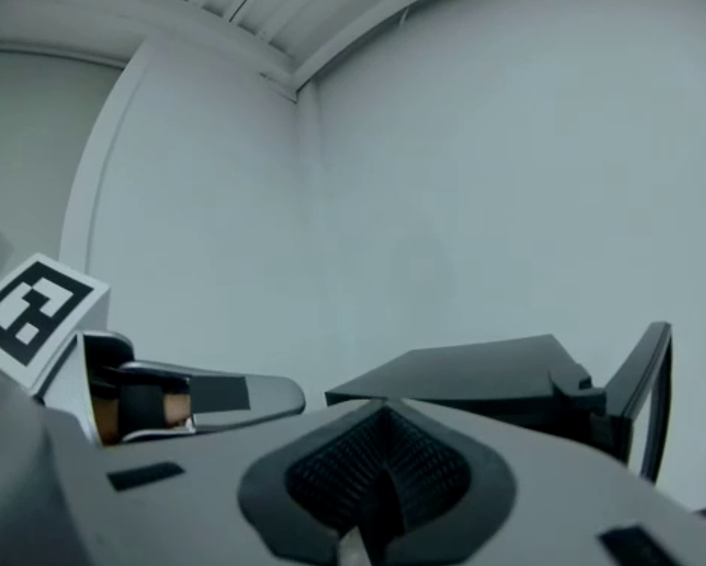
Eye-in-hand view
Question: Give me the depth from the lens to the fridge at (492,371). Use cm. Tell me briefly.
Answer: Looks like 30.2cm.

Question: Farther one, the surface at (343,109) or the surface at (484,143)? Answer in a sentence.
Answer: I think the surface at (343,109).

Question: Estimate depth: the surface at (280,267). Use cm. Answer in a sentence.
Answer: Its depth is about 105.6cm.

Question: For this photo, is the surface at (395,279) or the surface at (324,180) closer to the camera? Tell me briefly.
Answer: Closer: the surface at (395,279)

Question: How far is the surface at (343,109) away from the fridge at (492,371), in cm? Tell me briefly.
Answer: About 141.5cm, straight-line.

